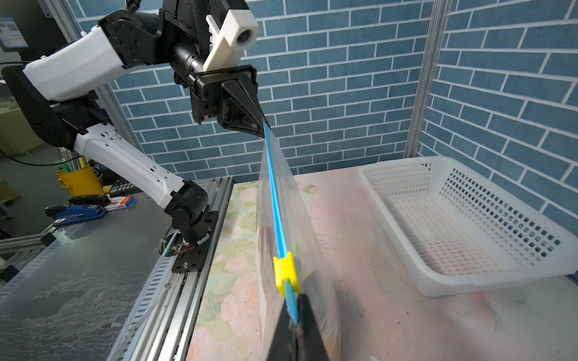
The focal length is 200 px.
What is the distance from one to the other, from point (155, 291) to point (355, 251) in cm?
44.8

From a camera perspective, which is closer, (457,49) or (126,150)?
(126,150)

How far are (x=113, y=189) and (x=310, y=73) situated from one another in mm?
835

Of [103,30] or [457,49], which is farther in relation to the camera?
[457,49]

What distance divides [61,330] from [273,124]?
2.259ft

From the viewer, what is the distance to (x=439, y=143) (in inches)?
26.94

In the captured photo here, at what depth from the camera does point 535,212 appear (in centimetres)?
37.3

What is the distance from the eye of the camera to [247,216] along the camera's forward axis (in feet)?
2.006

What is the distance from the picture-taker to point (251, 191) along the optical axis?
2.357 ft

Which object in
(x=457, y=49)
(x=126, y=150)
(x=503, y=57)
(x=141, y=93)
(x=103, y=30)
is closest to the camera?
(x=103, y=30)

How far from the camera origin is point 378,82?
0.691 metres

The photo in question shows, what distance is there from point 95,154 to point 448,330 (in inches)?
26.91

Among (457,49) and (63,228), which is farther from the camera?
(63,228)

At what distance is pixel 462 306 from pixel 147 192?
0.638 m

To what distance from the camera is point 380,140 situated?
79.8cm

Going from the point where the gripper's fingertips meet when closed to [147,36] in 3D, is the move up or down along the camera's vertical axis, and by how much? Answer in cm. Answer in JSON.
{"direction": "up", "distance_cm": 23.2}

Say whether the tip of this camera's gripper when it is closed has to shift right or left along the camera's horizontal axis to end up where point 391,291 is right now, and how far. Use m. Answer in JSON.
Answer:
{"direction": "right", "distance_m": 0.189}

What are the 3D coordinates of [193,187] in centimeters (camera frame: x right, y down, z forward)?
(-23.5, -0.3, 47.5)

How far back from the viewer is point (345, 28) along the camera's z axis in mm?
605

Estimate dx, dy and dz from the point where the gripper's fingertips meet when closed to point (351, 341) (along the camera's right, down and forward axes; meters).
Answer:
(0.095, 0.184, 0.240)

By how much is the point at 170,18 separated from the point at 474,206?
2.180 feet

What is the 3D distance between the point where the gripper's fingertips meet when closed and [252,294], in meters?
0.364

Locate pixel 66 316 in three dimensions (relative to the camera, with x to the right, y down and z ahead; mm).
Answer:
(-468, 243, 416)

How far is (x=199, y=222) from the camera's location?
50.4 cm

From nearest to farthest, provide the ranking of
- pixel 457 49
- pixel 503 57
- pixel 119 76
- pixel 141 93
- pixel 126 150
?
pixel 119 76 → pixel 126 150 → pixel 503 57 → pixel 457 49 → pixel 141 93

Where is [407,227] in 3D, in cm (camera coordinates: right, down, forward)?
(27.8, 8.7, 50.1)

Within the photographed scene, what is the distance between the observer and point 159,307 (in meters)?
0.411
